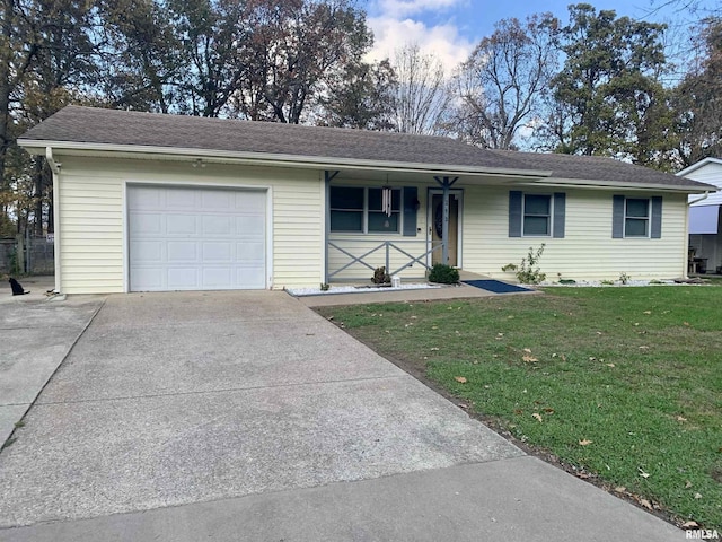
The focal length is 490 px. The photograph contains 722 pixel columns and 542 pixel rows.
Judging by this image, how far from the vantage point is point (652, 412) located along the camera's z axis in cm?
361

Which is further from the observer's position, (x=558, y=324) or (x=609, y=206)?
(x=609, y=206)

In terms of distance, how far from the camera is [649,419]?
3.47 meters

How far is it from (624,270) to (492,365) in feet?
36.3

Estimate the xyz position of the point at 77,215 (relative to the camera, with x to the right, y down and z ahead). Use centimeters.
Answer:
(-534, -105, 918)

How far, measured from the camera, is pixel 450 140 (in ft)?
45.7

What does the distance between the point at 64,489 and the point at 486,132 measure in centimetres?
3047

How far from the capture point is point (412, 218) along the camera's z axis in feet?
40.2

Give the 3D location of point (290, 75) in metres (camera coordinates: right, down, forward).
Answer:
(-3.44, -9.55, 23.80)

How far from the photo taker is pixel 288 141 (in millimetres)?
11000

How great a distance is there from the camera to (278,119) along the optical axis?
24625 millimetres

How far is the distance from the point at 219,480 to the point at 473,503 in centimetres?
137

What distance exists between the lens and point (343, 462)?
2.92 metres

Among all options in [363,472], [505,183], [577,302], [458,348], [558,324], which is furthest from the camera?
[505,183]

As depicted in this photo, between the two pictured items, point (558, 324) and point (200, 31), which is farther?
point (200, 31)

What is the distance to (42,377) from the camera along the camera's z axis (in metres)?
4.43

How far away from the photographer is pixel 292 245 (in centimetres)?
1050

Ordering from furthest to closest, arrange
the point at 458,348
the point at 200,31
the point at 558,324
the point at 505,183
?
1. the point at 200,31
2. the point at 505,183
3. the point at 558,324
4. the point at 458,348

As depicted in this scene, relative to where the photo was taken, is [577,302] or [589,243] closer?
[577,302]

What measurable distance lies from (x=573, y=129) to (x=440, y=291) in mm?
22008

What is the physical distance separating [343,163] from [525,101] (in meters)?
23.9

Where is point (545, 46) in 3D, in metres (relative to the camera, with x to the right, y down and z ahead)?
(11.26, -13.67, 29.77)

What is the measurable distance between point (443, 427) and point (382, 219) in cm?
892
